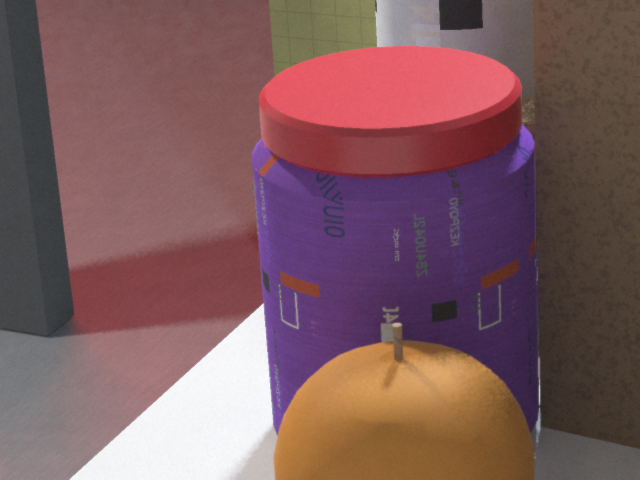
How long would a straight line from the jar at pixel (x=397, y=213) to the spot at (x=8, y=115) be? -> 188.1cm
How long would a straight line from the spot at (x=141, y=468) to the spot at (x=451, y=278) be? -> 12.3cm
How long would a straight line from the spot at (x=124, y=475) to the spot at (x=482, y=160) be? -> 15.3cm
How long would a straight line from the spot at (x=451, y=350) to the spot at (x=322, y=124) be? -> 7.4cm
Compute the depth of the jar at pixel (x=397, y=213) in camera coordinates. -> 54.6cm
